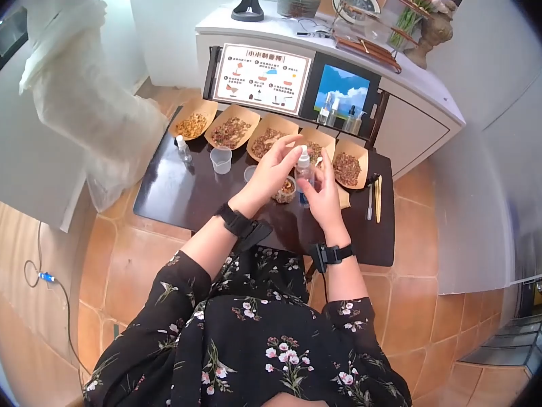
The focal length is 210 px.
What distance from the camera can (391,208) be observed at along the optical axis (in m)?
0.62

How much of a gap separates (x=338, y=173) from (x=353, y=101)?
0.931ft

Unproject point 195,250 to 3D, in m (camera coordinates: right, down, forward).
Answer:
(-0.125, 0.078, 0.323)

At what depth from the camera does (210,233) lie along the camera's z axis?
1.077 ft

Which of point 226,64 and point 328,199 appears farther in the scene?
point 226,64

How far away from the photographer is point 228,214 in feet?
1.10

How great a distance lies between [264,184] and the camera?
1.100 ft

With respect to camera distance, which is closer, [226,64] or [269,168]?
[269,168]

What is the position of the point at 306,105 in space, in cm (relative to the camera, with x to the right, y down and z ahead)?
(12.6, -33.5, 65.5)

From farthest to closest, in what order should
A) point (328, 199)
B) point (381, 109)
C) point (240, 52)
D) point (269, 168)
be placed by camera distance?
point (381, 109) > point (240, 52) > point (328, 199) > point (269, 168)

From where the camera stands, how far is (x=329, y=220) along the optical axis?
0.37 m

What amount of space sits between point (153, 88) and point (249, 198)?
74.86 inches

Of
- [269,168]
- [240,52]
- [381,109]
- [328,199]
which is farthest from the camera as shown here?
[381,109]

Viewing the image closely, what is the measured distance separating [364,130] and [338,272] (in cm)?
54.7

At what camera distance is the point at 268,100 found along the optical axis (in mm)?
652

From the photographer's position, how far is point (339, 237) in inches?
14.52

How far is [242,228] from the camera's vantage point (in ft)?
1.15

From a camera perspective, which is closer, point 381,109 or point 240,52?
point 240,52

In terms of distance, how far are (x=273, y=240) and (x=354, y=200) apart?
0.959 ft

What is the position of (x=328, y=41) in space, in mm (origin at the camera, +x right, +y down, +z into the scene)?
(226, -619, 599)

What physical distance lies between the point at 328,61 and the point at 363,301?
27.73 inches

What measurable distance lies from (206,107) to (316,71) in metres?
0.39

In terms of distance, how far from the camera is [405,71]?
0.82 m
